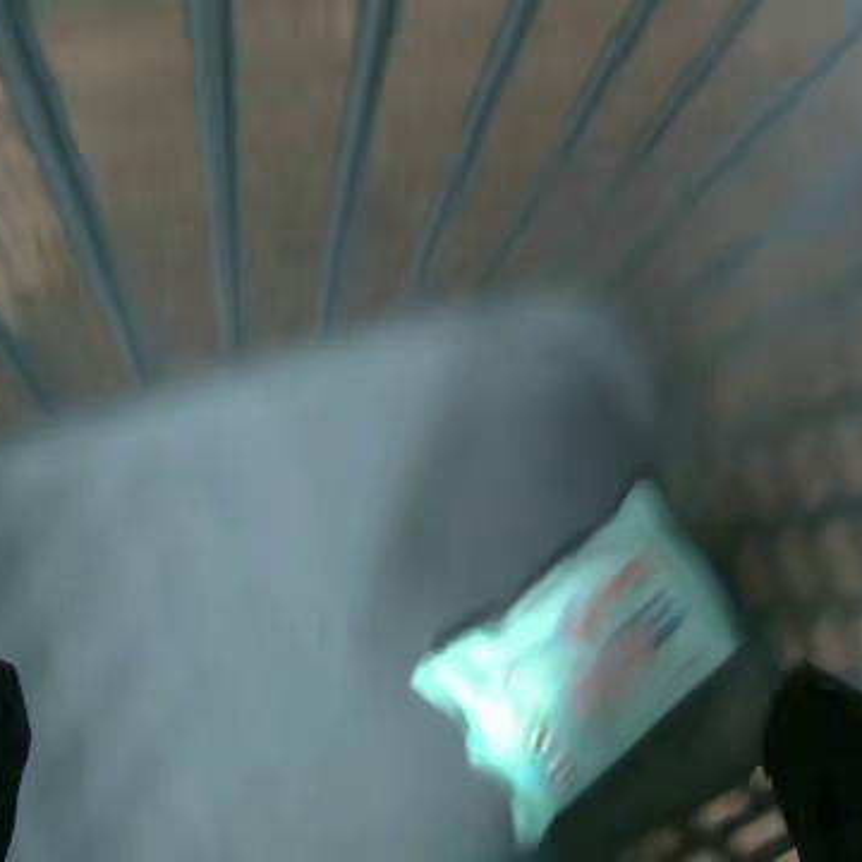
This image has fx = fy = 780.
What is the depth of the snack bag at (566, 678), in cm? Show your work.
Actual size ≈ 12.5 cm
Endpoints: (469, 757), (708, 565)
Apparent size = √((708 − 469)² + (757 − 565)²) = 307 px
Depth = focal length × actual size ÷ apparent size = 780 × 12.5 ÷ 307 = 31.8 cm
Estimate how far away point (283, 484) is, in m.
0.317
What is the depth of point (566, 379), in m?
0.350
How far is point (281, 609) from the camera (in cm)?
30.6
